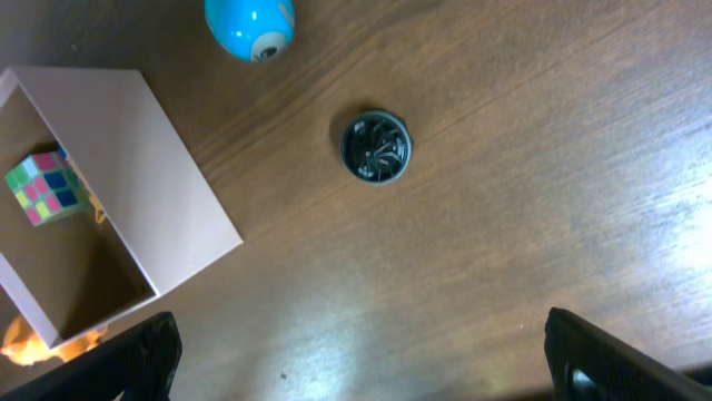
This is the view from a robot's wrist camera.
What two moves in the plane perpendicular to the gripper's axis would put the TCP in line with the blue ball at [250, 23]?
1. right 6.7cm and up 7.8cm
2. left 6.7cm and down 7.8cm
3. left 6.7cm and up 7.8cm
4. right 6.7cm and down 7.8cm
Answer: 3.
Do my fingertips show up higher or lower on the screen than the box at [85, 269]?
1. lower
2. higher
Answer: 1.
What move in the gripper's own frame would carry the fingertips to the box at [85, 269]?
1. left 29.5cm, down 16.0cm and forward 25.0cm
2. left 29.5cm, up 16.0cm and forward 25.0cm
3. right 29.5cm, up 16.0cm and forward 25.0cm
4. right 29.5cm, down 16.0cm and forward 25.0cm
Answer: 1.
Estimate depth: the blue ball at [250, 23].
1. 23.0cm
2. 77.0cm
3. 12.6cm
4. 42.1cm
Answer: 1.
